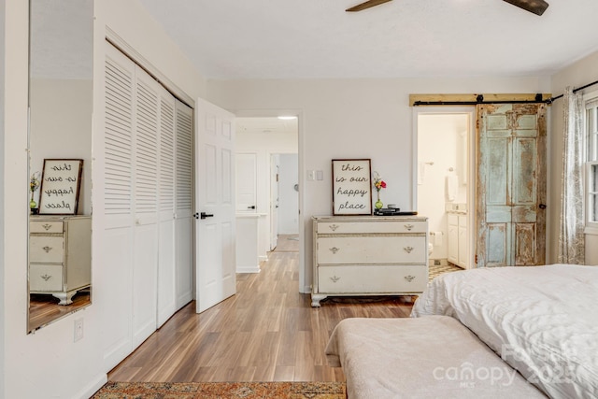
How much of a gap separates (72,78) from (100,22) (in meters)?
0.47

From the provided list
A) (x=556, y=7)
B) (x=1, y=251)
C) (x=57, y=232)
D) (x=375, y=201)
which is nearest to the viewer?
(x=1, y=251)

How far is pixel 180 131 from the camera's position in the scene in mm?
3443

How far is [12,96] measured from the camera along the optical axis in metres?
1.39

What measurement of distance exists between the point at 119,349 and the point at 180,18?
2488 mm

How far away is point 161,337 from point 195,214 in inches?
44.3

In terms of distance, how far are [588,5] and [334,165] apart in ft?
8.10

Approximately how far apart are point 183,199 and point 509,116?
3769 millimetres

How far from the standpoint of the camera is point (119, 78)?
2.24m

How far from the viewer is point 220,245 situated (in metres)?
3.61

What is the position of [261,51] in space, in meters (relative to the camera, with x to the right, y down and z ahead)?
(-0.37, -1.43, 3.25)

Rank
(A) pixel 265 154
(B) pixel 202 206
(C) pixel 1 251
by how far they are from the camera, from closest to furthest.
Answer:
(C) pixel 1 251 < (B) pixel 202 206 < (A) pixel 265 154

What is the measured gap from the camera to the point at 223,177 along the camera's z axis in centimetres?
370

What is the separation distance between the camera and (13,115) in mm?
1397

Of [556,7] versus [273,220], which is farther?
[273,220]

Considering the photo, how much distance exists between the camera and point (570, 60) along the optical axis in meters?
3.44

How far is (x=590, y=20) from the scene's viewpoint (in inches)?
105

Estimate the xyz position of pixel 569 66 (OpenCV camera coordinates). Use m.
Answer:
(2.88, -1.41, 3.56)

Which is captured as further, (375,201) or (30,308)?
(375,201)

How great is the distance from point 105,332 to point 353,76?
134 inches

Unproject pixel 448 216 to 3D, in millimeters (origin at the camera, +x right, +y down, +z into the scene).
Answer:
(2449, 275, 5469)

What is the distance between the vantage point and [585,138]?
3.36m

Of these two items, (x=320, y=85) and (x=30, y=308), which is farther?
(x=320, y=85)
